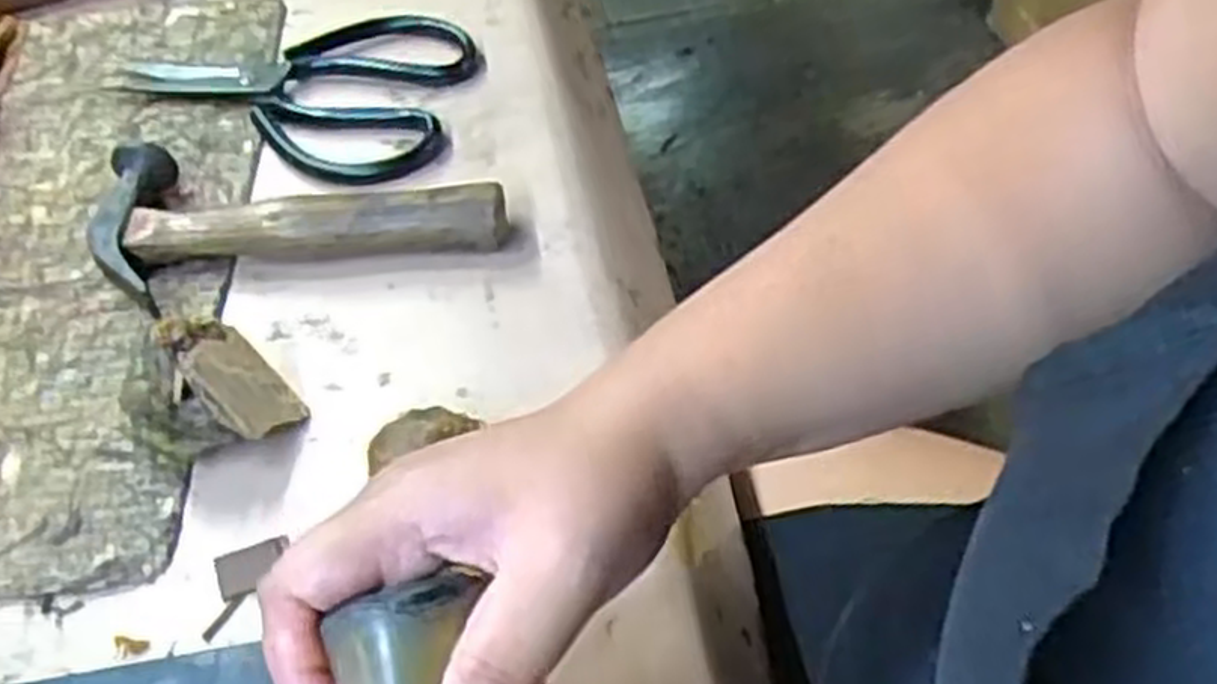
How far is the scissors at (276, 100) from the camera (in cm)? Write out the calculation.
Opposite edges: (124, 90), (463, 29)
True size across the view ≈ 18.9 cm
Apparent size = sqrt((463 - 124)^2 + (90 - 29)^2) = 344 px
Focal length ≈ 1170 px
Depth = focal length * true size / apparent size = 1170 * 18.9 / 344 = 64.3 cm
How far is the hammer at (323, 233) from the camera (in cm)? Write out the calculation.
Opposite edges: (97, 204), (497, 249)
True size across the view ≈ 19.2 cm
Apparent size = sqrt((497 - 97)^2 + (249 - 204)^2) = 403 px
Depth = focal length * true size / apparent size = 1170 * 19.2 / 403 = 55.7 cm
